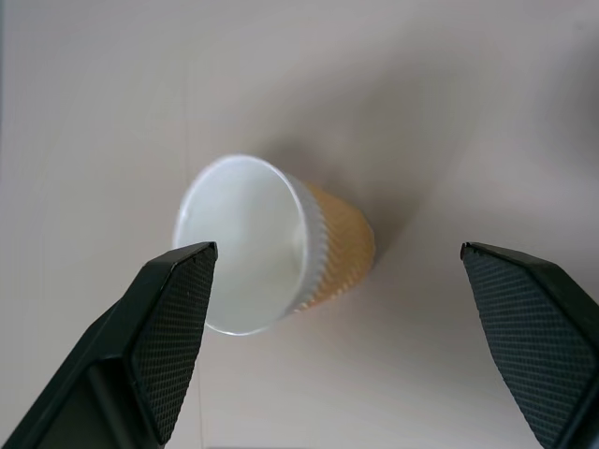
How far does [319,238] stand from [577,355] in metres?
0.093

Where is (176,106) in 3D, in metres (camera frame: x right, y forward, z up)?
(-0.102, 0.304, 0.099)

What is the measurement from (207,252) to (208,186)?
0.076 metres

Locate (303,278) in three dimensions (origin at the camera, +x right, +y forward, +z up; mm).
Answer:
(2, 139, -20)

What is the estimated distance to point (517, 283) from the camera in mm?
78

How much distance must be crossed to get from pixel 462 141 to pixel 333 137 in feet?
0.241

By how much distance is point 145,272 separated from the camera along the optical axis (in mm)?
74

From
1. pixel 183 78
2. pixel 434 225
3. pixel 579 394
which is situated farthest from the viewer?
pixel 183 78

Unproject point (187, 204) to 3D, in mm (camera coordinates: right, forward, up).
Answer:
(-51, 167, 10)

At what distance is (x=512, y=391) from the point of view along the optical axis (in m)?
0.080

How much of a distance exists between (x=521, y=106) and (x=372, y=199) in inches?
3.30

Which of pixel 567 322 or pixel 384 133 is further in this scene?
pixel 384 133

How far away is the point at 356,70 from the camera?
0.215 metres

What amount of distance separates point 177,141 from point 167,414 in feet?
0.870

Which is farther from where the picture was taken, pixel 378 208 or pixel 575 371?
pixel 378 208

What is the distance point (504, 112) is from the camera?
0.565ft

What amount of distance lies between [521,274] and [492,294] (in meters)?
0.014

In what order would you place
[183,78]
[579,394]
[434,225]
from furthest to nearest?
[183,78] → [434,225] → [579,394]

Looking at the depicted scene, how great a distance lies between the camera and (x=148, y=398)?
0.207 feet

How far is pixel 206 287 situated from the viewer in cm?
9.6

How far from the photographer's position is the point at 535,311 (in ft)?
0.237

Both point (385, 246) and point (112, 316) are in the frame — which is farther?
point (385, 246)

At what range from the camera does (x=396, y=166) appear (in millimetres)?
200
